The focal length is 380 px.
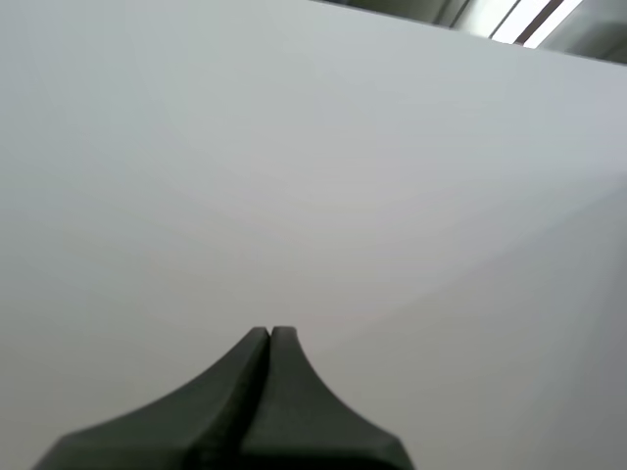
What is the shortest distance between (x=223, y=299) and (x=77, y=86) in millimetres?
319

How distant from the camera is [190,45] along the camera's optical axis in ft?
1.56

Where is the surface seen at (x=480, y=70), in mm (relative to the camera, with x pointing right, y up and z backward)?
(217, 221, -496)

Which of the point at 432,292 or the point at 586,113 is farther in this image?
the point at 586,113

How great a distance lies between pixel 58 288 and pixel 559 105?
66.3cm

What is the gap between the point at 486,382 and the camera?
0.44 metres

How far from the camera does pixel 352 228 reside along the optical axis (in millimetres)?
454

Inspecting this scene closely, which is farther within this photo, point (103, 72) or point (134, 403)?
point (103, 72)

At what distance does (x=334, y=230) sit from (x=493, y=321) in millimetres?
218

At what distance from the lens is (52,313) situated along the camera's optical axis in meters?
0.42

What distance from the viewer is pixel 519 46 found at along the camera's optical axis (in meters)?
0.51

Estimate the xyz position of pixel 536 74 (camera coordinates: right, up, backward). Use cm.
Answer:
(29.7, 22.1, -50.6)

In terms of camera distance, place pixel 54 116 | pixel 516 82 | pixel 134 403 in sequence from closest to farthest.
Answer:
pixel 134 403 < pixel 54 116 < pixel 516 82

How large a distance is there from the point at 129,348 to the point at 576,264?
0.54 metres

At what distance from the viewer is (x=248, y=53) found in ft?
1.57

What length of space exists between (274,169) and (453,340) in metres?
0.29

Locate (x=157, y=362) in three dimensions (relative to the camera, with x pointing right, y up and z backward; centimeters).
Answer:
(-17.5, -13.7, -41.5)

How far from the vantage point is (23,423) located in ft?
1.31

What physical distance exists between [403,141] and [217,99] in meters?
0.24

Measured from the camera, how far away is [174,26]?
0.48 meters

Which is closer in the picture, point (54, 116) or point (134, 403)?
point (134, 403)

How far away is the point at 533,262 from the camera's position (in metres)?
0.47

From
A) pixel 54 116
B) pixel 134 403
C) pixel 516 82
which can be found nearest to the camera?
pixel 134 403
